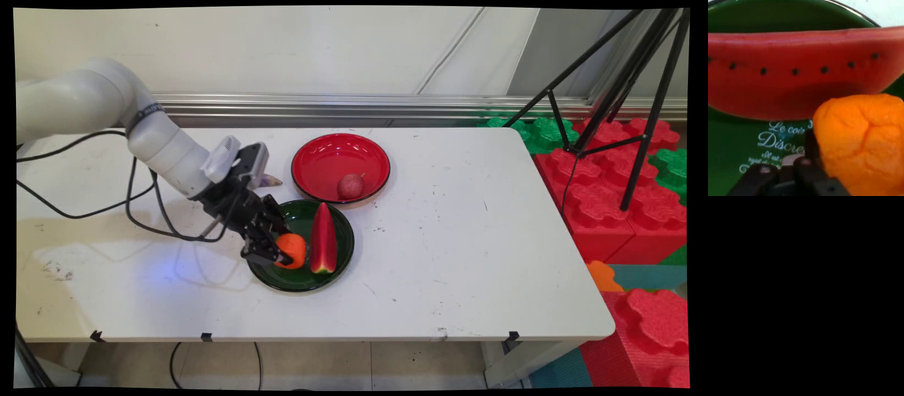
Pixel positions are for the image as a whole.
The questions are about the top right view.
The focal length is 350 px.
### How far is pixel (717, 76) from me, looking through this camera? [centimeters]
20.6 cm.

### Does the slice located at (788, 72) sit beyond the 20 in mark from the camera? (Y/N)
N.

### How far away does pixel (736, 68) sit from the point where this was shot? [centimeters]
20.4 cm.

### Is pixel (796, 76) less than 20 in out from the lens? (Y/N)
Y.

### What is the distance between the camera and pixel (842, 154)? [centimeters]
15.6 cm.

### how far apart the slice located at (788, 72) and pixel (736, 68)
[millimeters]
31 mm.

